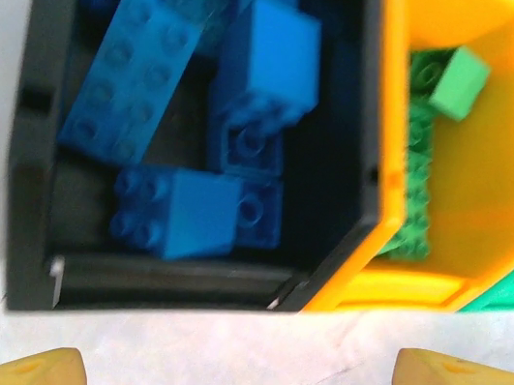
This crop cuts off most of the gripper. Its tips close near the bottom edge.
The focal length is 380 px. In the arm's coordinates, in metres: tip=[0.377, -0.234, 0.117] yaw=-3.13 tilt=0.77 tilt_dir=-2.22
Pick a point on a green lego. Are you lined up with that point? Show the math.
Green lego: pixel (447, 77)
Spot straight below the gripper: (134, 327)
Gap right in the picture ~ 0.153 m
Gap up in the picture ~ 0.130 m
Picture right, in the arm's axes = (cos(yaw), sin(yaw)) = (cos(-3.13), sin(-3.13)) = (-1.000, -0.012)
Picture up, in the arm's axes = (-sin(yaw), cos(yaw)) = (0.012, -1.000)
Move = gap right * picture right + gap up * picture up = 0.153 * (-1.000, -0.012) + 0.130 * (0.012, -1.000) = (-0.151, -0.132) m
Goal = tip + move = (0.377, -0.234) + (-0.151, -0.132) = (0.226, -0.366) m
Distance to move = sqrt((-0.151)**2 + (-0.132)**2) = 0.201 m
Lined up (within 0.02 m)? 0.201 >= 0.02, so no
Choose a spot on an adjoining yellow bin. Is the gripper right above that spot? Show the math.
Adjoining yellow bin: pixel (486, 191)
Spot straight below the gripper: (134, 327)
Gap right in the picture ~ 0.180 m
Gap up in the picture ~ 0.069 m
Picture right, in the arm's axes = (cos(yaw), sin(yaw)) = (cos(-3.13), sin(-3.13)) = (-1.000, -0.012)
Picture up, in the arm's axes = (-sin(yaw), cos(yaw)) = (0.012, -1.000)
Move = gap right * picture right + gap up * picture up = 0.180 * (-1.000, -0.012) + 0.069 * (0.012, -1.000) = (-0.179, -0.071) m
Goal = tip + move = (0.377, -0.234) + (-0.179, -0.071) = (0.198, -0.305) m
Distance to move = sqrt((-0.179)**2 + (-0.071)**2) = 0.193 m
Lined up (within 0.02 m)? 0.193 >= 0.02, so no
